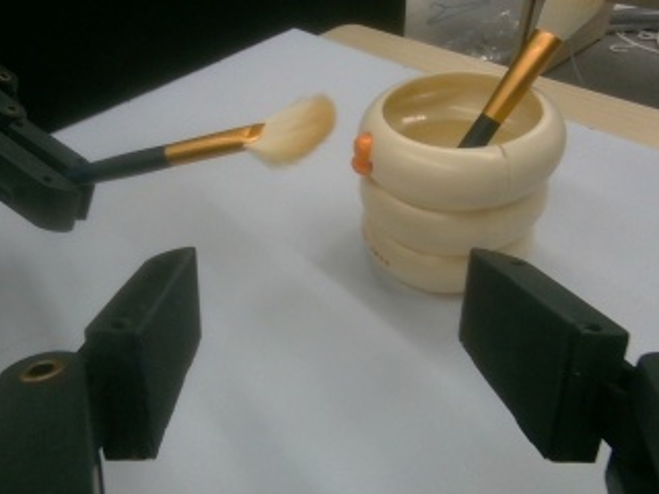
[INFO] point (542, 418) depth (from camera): 3.0 inches
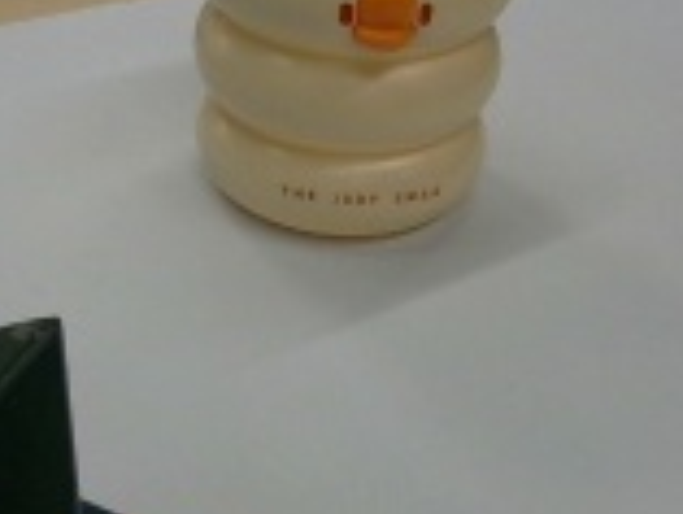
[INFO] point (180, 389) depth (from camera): 10.2 inches
